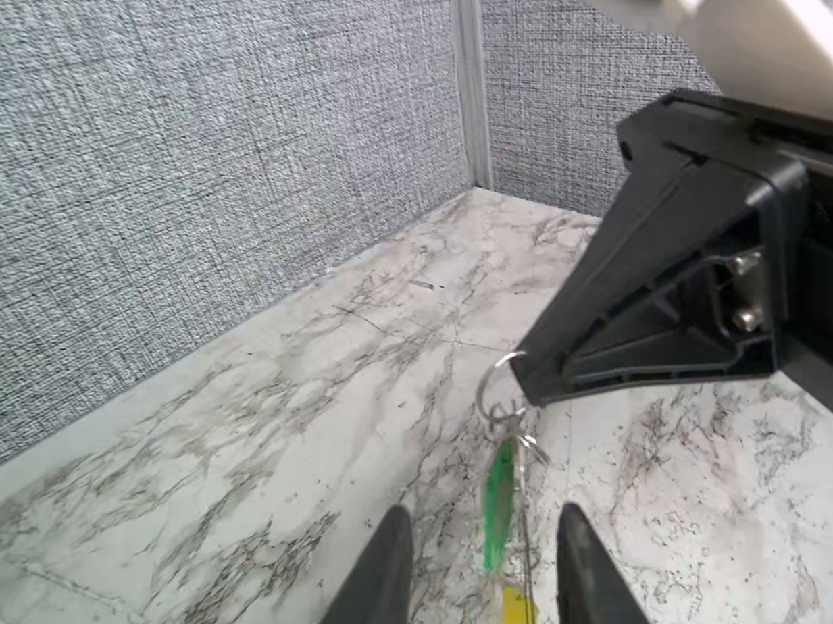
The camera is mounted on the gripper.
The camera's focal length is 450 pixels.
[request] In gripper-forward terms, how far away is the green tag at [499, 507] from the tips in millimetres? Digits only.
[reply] 41
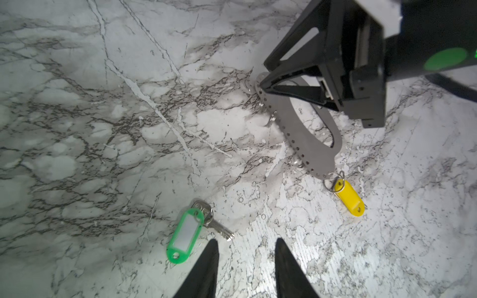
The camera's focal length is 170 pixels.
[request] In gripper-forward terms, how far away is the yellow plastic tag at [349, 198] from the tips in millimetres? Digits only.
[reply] 99
